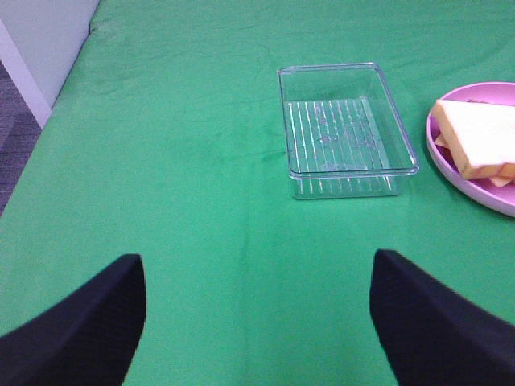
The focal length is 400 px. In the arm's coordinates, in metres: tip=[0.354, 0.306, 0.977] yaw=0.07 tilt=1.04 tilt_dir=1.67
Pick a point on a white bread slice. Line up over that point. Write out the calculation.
White bread slice: at (478, 130)
Where the gripper would land: below the picture
Offset right in the picture ≈ 0.238 m
Offset up in the picture ≈ 0.259 m
Picture right, in the arm's axes = (cos(yaw), sin(yaw)) = (cos(0.07), sin(0.07)) = (0.998, 0.070)
Picture up, in the arm's axes = (-sin(yaw), cos(yaw)) = (-0.070, 0.998)
Move = offset right · picture right + offset up · picture up = 0.238 · (0.998, 0.070) + 0.259 · (-0.070, 0.998) = (0.219, 0.275) m
Target = tip + move = (0.354, 0.306) + (0.219, 0.275) = (0.573, 0.581) m
Length of the move = √(0.219² + 0.275²) = 0.352 m
Lined up already (within 0.02 m)? 0.352 ≥ 0.02, so no
